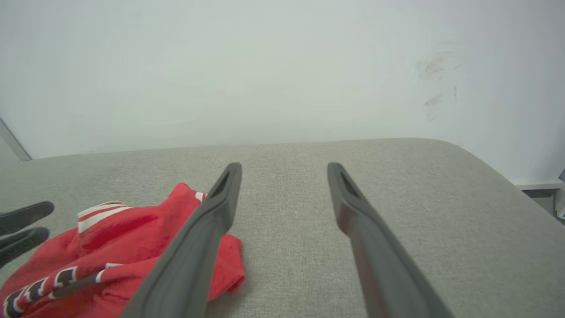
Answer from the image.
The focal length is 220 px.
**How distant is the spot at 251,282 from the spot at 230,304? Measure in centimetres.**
2.6

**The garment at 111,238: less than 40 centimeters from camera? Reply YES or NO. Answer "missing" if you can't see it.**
YES

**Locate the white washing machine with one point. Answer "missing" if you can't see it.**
missing

